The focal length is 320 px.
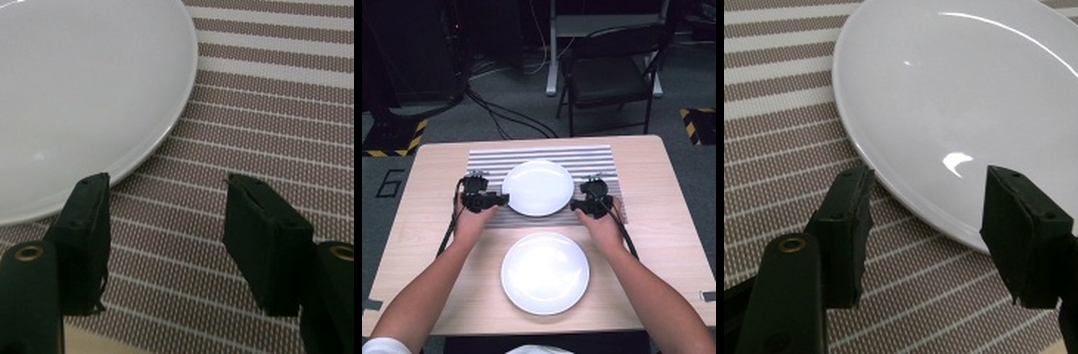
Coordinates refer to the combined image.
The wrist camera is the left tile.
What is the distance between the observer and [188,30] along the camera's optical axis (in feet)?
0.608

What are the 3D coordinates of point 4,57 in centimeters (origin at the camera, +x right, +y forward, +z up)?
(-11.7, 20.6, 8.2)

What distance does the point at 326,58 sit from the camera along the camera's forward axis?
195 millimetres

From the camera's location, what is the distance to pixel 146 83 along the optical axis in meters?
0.187

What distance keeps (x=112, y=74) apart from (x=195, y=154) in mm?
75

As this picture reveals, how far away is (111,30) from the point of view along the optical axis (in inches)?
8.26

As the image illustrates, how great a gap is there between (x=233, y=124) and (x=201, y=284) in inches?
3.33

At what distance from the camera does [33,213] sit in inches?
5.38

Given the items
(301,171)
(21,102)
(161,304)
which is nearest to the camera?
(161,304)

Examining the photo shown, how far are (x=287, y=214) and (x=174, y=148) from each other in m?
0.102

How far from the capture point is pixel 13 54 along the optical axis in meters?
0.206

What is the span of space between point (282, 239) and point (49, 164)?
133mm

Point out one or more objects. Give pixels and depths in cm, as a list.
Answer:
- plate [21,103]: 18.7 cm
- mat [329,111]: 17.8 cm

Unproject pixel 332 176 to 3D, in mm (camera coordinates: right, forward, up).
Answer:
(73, 161, 0)

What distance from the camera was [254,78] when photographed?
19.0 centimetres

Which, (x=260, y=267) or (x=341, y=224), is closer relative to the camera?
(x=260, y=267)

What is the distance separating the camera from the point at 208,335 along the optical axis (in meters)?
0.131

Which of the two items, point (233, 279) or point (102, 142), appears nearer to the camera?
point (233, 279)
